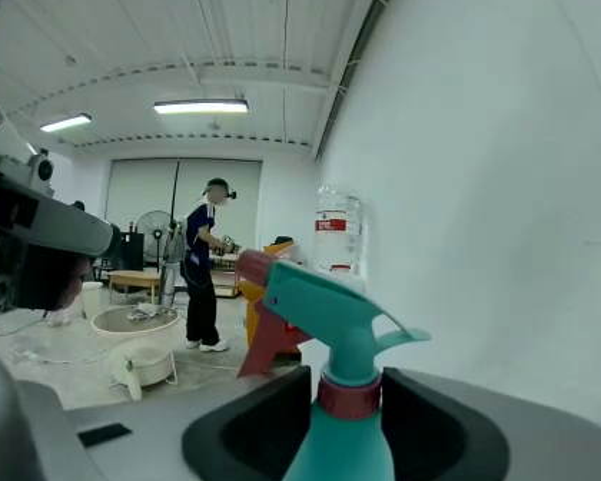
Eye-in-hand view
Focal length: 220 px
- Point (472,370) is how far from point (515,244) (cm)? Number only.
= 26.8
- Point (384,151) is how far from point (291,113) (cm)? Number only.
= 267.3
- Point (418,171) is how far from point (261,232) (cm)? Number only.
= 367.6
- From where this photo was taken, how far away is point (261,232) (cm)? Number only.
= 412.2
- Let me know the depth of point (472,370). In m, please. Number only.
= 0.296
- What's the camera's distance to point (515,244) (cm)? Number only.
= 25.5
